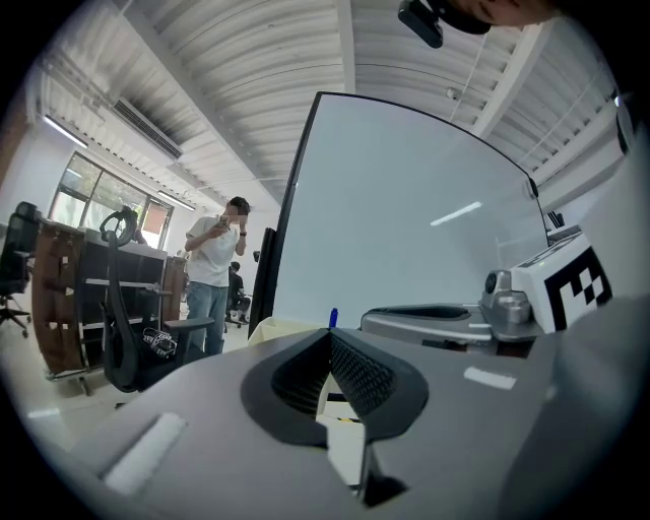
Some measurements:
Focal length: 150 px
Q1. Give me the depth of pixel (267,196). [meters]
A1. Roughly 3.10m.

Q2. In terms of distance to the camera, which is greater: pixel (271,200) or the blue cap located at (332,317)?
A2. Pixel (271,200).

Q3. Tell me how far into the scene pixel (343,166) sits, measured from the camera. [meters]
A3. Roughly 0.33m.

